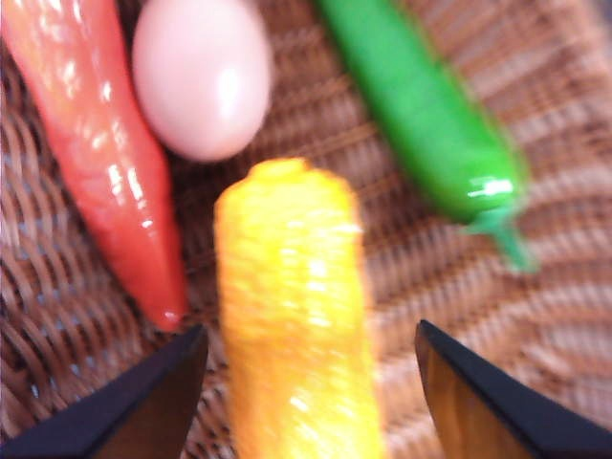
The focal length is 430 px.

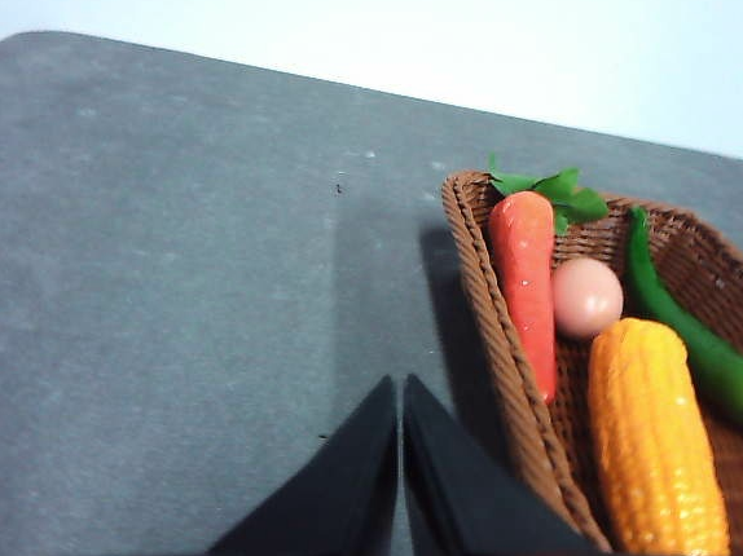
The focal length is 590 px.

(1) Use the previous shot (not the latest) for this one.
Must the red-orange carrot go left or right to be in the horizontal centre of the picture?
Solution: right
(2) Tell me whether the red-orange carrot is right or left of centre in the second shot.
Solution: right
